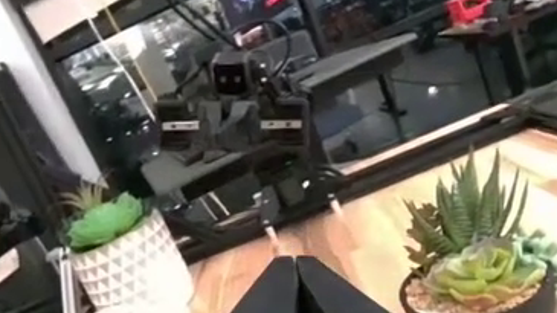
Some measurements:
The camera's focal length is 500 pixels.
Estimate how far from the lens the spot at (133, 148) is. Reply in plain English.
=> The distance between the camera and the spot at (133, 148) comes out to 3.76m.
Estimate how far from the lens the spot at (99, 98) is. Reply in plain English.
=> The distance between the camera and the spot at (99, 98) comes out to 3.68m.
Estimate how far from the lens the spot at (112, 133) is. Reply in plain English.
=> The distance between the camera and the spot at (112, 133) comes out to 3.73m.
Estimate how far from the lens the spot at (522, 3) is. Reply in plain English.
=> The distance between the camera and the spot at (522, 3) comes out to 2.42m.
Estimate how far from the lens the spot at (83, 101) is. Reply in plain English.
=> The distance between the camera and the spot at (83, 101) comes out to 3.67m.
